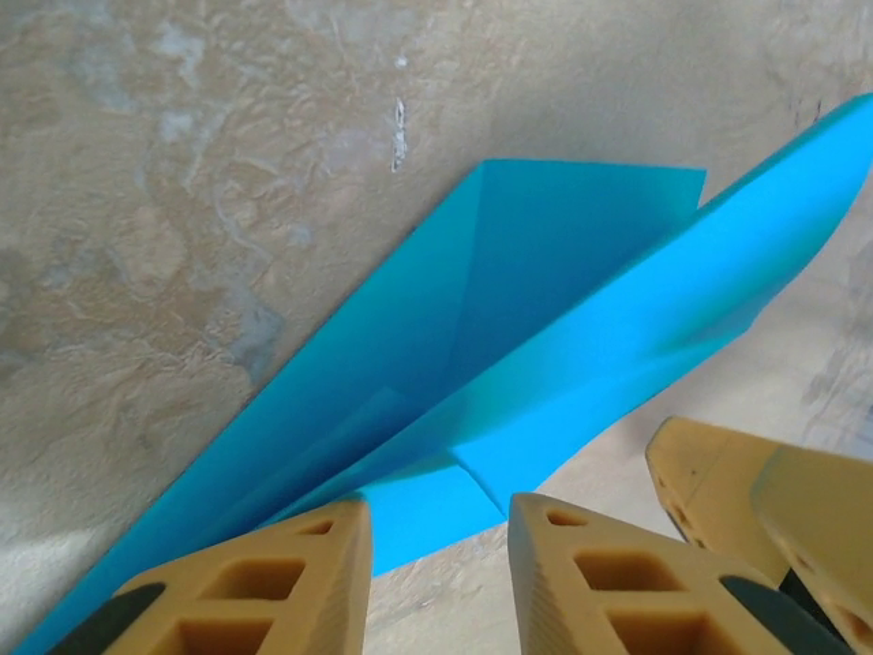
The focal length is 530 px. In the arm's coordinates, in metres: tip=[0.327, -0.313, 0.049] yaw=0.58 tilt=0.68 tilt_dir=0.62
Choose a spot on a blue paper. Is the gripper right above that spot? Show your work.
Blue paper: pixel (595, 300)
Spot straight below the gripper: (410, 494)
Offset right in the image ~ 0.034 m
Offset up in the image ~ 0.034 m
Image right, in the arm's axes = (cos(yaw), sin(yaw)) = (cos(0.58), sin(0.58)) = (0.836, 0.548)
Image up, in the arm's axes = (-sin(yaw), cos(yaw)) = (-0.548, 0.836)
Move = offset right * image right + offset up * image up = 0.034 * (0.836, 0.548) + 0.034 * (-0.548, 0.836) = (0.010, 0.047) m
New position = tip + move = (0.327, -0.313) + (0.010, 0.047) = (0.337, -0.266) m
Length of the move = sqrt(0.010**2 + 0.047**2) = 0.048 m
Lined up (within 0.02 m)? 0.048 >= 0.02, so no
